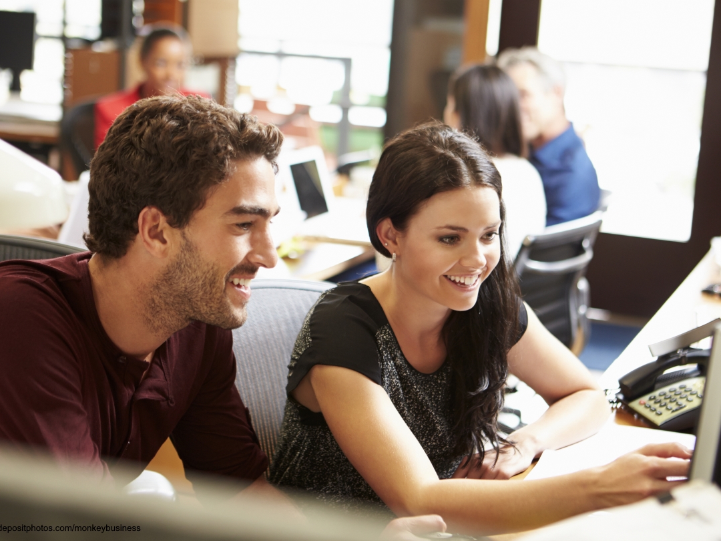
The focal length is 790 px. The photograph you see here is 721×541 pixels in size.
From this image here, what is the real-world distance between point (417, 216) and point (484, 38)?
364cm

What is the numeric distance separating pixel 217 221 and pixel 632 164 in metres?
4.04

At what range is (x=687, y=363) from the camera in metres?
1.61

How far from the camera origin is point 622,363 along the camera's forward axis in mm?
1793

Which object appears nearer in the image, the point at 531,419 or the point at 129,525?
the point at 129,525

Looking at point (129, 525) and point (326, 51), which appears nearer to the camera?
point (129, 525)

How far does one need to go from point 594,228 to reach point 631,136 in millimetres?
2282

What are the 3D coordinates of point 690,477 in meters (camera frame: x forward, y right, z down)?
(0.77, 0.32, 0.20)

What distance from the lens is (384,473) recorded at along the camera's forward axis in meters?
1.15

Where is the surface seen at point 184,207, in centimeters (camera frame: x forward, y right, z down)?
(109, -24, -9)

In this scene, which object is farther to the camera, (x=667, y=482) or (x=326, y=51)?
(x=326, y=51)

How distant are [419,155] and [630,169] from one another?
367cm

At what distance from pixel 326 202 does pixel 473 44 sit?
74.1 inches

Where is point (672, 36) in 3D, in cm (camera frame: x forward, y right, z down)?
(445, 175, -132)

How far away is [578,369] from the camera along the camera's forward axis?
1554mm

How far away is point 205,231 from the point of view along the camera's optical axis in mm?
1114

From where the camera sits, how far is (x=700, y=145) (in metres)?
4.43

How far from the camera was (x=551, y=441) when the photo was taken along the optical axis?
1394mm

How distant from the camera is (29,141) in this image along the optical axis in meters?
5.22

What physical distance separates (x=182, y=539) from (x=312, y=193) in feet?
10.3

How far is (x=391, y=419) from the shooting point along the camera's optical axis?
120cm

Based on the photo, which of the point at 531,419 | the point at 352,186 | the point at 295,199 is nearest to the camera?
the point at 531,419

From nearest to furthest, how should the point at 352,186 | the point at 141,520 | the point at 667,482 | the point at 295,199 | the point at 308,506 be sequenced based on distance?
1. the point at 141,520
2. the point at 667,482
3. the point at 308,506
4. the point at 295,199
5. the point at 352,186
